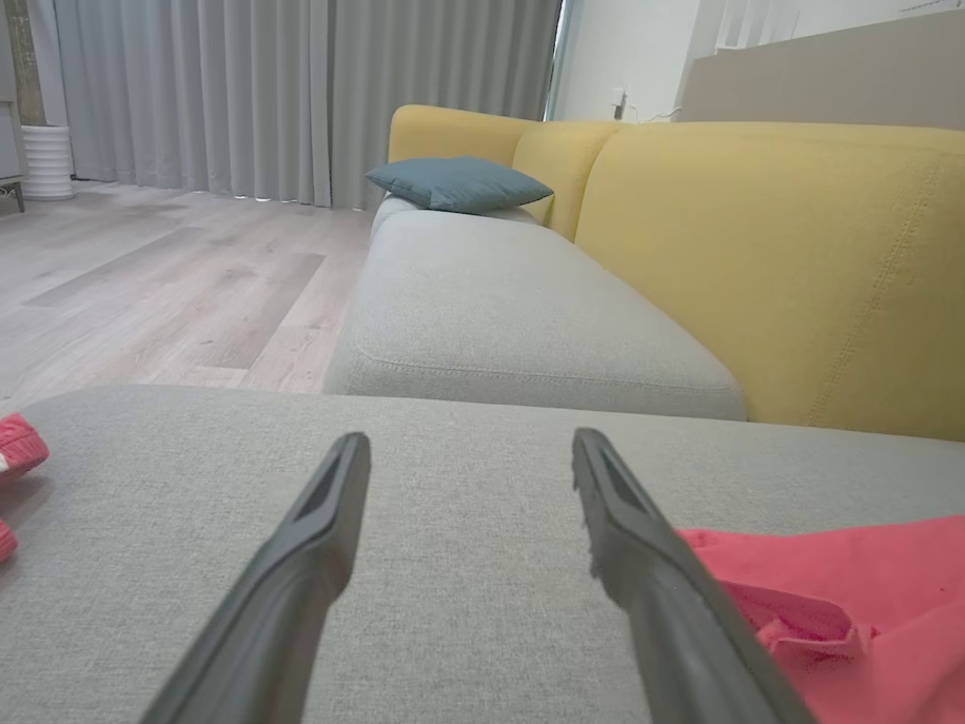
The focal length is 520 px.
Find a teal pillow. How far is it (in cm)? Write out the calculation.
Position in the image: (465, 186)
Edge pixels: (376, 184), (544, 184)
Size in the image = 544 − 376 = 168 px
Physical size ≈ 57.1 cm
Depth = focal length × physical size ÷ size in the image = 520 × 57.1 ÷ 168 = 176.7 cm
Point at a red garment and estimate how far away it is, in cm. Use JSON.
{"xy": [901, 612], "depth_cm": 23.3}
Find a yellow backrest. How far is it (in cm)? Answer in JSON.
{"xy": [859, 254], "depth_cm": 58.8}
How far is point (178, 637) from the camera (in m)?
0.223
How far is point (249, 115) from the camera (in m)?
3.210
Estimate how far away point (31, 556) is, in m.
0.253
